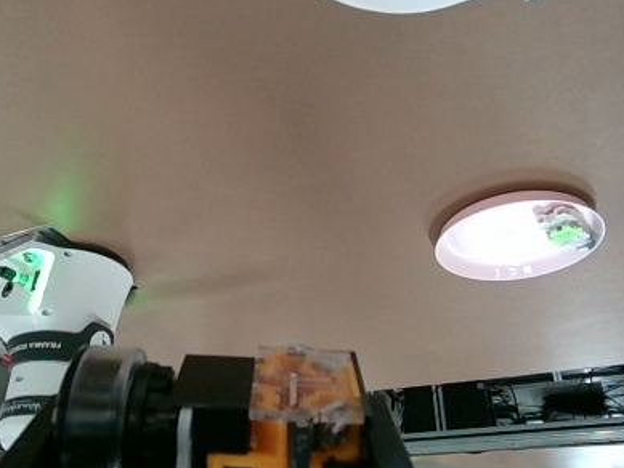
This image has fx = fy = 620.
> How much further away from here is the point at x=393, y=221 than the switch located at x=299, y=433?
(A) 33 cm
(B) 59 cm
B
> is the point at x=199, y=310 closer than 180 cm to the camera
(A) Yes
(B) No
A
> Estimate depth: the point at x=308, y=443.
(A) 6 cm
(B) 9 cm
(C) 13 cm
C
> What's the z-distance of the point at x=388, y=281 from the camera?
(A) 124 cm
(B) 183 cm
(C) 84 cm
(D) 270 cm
C
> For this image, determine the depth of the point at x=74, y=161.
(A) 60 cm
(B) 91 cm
A
